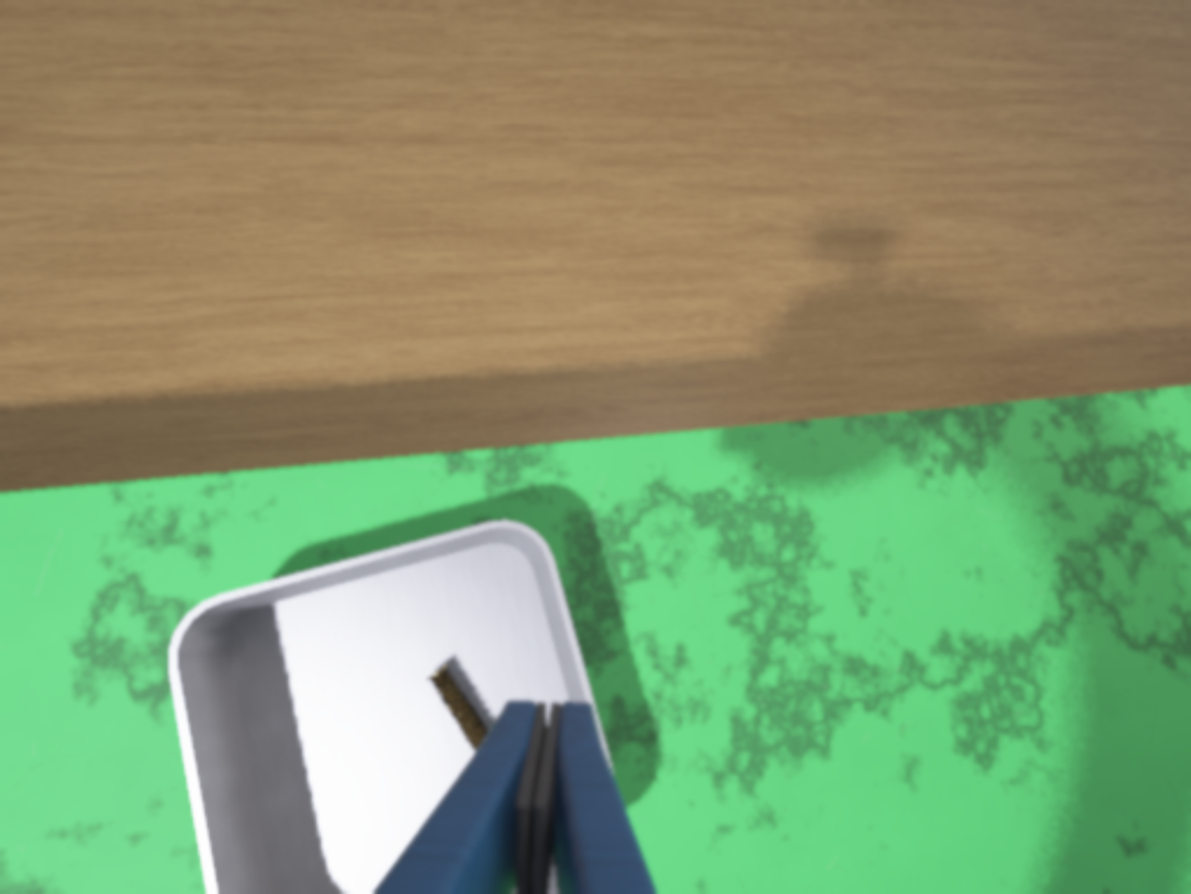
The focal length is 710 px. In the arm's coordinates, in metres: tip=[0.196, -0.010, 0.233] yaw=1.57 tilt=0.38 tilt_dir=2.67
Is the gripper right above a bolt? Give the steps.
Bolt: pixel (459, 706)
Spot straight below the gripper: (489, 663)
Error right in the picture: about -0.017 m
Error up in the picture: about -0.024 m
Picture right, in the arm's axes = (cos(yaw), sin(yaw)) = (cos(1.57), sin(1.57)) = (0.001, 1.000)
Picture up, in the arm's axes = (-sin(yaw), cos(yaw)) = (-1.000, 0.001)
Move = error right * picture right + error up * picture up = -0.017 * (0.001, 1.000) + (-0.024) * (-1.000, 0.001) = (0.024, -0.017) m
Goal = tip + move = (0.196, -0.010) + (0.024, -0.017) = (0.220, -0.027) m
Length of the move = sqrt(0.024^2 + (-0.017)^2) = 0.029 m
Lined up (within 0.02 m)? 0.029 >= 0.02, so no
